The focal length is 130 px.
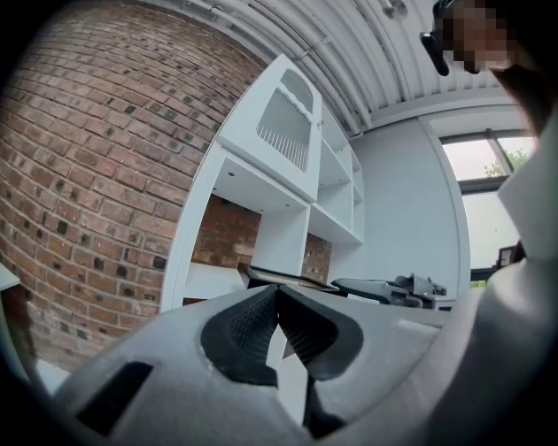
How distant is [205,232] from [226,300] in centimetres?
45.2

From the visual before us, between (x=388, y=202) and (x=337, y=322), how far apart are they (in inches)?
50.95

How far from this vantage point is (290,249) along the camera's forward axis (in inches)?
15.02

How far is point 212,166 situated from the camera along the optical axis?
20.2 centimetres

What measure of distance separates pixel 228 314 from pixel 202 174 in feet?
0.68

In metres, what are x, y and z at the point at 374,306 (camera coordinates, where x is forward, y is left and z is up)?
(0.064, -0.058, -0.051)

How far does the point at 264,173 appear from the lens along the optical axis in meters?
0.28

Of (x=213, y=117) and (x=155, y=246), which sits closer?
(x=155, y=246)

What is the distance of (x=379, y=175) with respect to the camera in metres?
1.07

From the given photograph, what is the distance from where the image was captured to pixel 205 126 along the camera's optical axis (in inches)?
17.66

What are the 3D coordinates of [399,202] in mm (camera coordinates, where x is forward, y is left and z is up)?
(881, -1000, 168)

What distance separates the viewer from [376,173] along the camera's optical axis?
3.591 ft

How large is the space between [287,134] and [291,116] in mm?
96

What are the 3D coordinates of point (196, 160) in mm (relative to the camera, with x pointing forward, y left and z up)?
(434, 316, 239)

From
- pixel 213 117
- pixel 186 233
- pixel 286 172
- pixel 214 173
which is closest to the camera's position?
pixel 186 233

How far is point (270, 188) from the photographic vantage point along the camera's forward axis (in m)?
0.31

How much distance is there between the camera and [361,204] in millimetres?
905

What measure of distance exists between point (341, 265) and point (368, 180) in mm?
864

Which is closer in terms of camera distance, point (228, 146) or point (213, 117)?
point (228, 146)

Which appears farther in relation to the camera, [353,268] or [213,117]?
[353,268]

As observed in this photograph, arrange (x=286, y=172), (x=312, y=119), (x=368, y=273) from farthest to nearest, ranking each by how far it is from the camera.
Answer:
(x=368, y=273) → (x=312, y=119) → (x=286, y=172)

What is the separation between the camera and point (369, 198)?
1.08 meters

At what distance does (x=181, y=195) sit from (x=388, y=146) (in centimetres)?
180.2
